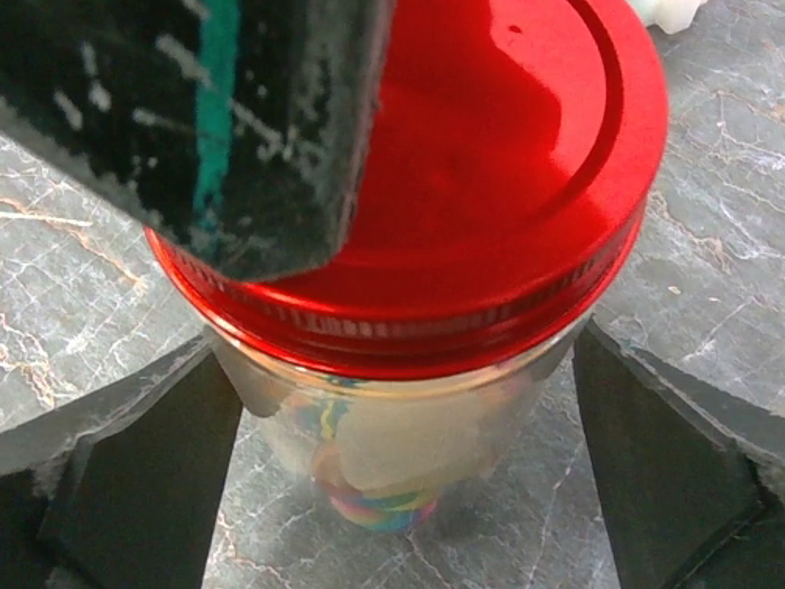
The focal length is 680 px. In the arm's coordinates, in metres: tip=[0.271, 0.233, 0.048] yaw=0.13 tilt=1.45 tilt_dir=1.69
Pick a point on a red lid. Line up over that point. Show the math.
Red lid: at (517, 141)
Going straight down, the gripper lands at: (408, 331)
Offset right in the picture: about 0.009 m
Offset up in the picture: about -0.015 m (measured parallel to the ground, though from here the point appears above the landing spot)
Picture right, in the arm's axes = (cos(yaw), sin(yaw)) = (cos(0.13), sin(0.13)) = (0.992, 0.130)
Picture up, in the arm's axes = (-sin(yaw), cos(yaw)) = (-0.130, 0.992)
Move = offset right * picture right + offset up * picture up = 0.009 * (0.992, 0.130) + (-0.015) * (-0.130, 0.992) = (0.011, -0.014) m
Goal = tip + move = (0.271, 0.233) + (0.011, -0.014) = (0.282, 0.219) m
Distance to move = sqrt(0.011^2 + (-0.014)^2) = 0.018 m
Lined up to begin with (within 0.02 m)? 0.018 < 0.02, so yes
